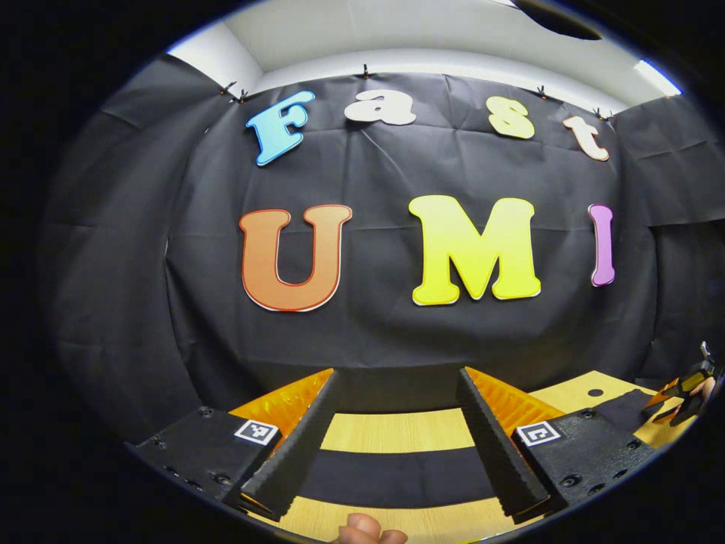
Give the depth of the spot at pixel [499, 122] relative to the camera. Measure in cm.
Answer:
Looks like 56.8 cm.
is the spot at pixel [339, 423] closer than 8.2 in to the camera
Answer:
no
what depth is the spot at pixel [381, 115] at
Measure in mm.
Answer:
About 625 mm from the camera.
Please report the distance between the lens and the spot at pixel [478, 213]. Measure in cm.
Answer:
Estimated at 54.1 cm.
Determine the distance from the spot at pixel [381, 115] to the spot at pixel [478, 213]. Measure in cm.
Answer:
My estimate is 47.7 cm.
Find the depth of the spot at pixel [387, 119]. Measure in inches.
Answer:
It's 24.4 in away.
